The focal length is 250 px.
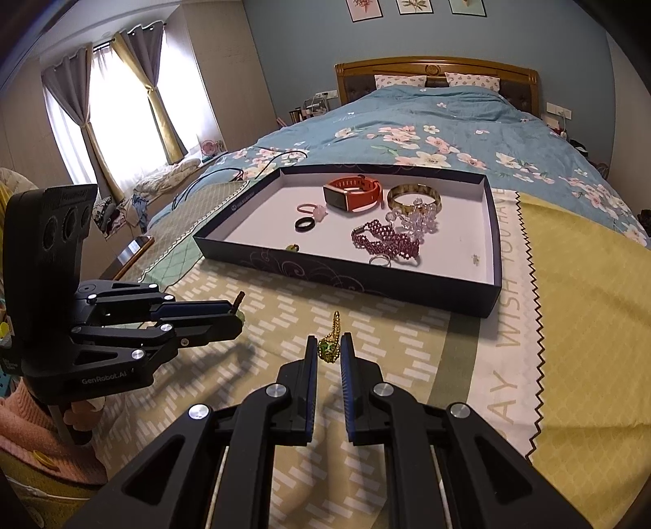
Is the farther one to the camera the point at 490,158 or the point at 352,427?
the point at 490,158

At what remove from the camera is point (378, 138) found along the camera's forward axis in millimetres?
602

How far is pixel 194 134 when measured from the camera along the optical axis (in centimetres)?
207.4

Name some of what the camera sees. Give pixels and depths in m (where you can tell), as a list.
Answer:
- blue floral duvet (427, 134): 0.670 m
- black cable (219, 170)
- wooden headboard (435, 71)

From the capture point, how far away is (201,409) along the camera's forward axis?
0.216 feet

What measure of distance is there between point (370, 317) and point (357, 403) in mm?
100

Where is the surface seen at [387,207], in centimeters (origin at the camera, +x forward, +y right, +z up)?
(26.5, 6.8, 8.3)

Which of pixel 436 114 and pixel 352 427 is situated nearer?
pixel 352 427

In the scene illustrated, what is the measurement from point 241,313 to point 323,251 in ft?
0.332

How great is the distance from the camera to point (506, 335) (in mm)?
133

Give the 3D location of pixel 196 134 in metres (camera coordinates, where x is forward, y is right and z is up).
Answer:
(2.107, -1.417, 1.599)

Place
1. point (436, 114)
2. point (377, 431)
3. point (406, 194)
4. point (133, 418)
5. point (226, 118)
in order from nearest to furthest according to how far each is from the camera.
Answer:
point (377, 431) < point (133, 418) < point (406, 194) < point (436, 114) < point (226, 118)

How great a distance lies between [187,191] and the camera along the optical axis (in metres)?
0.883

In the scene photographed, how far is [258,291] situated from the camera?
0.215 m

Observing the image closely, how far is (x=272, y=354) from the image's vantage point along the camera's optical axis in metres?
0.165

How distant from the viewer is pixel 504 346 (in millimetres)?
128

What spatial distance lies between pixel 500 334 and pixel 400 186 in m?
0.207

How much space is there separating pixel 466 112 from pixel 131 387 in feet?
5.641
